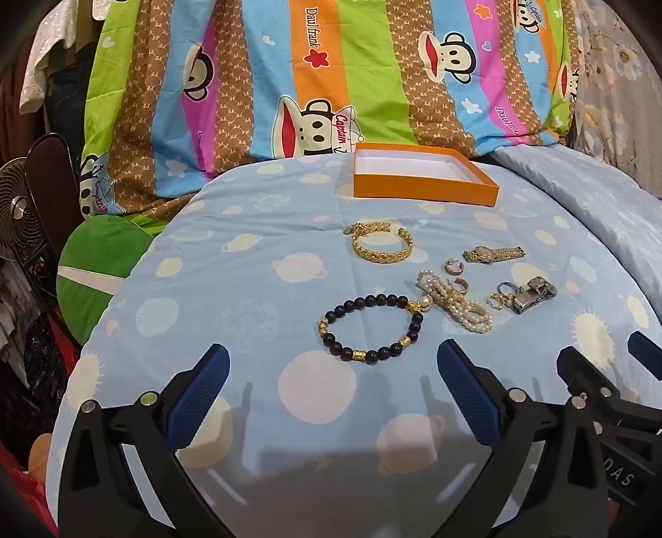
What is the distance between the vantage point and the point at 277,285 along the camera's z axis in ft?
0.684

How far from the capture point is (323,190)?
1.148 feet

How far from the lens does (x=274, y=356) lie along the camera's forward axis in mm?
157

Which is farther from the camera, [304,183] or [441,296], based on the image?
[304,183]

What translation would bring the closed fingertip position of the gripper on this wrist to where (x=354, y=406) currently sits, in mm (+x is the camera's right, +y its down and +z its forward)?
(14, 43, -2)

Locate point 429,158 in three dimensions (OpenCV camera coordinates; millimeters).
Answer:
(199, -222, 453)

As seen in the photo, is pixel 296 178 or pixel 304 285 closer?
pixel 304 285

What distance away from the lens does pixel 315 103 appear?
0.513m

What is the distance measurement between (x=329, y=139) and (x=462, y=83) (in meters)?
0.454

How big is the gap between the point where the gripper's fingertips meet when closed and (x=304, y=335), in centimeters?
4.3

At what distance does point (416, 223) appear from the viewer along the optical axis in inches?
10.43

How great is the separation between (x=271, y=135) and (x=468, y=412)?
2.032 feet

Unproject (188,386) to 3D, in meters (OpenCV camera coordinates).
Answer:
(-0.051, 0.042, 0.073)

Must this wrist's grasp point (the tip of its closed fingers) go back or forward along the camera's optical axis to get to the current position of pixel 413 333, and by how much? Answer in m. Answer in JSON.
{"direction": "forward", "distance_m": 0.027}

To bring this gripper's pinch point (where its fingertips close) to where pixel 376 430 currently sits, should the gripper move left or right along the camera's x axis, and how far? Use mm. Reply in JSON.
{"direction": "right", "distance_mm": 25}

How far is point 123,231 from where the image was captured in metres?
0.389

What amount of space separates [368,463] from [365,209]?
261mm

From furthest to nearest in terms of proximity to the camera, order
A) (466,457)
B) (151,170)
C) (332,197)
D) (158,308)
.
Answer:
(151,170) → (332,197) → (158,308) → (466,457)

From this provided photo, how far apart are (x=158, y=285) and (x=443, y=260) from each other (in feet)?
0.923

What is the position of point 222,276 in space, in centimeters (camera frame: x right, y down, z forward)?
(-10.0, 0.7, 22.2)

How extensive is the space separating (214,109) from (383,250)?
625 millimetres

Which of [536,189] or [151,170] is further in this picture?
[151,170]

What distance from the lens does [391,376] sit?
14.1 cm

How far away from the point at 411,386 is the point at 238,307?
139 millimetres

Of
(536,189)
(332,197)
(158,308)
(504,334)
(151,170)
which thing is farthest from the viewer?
(151,170)

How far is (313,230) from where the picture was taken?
27.0cm

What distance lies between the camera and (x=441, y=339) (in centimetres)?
15.6
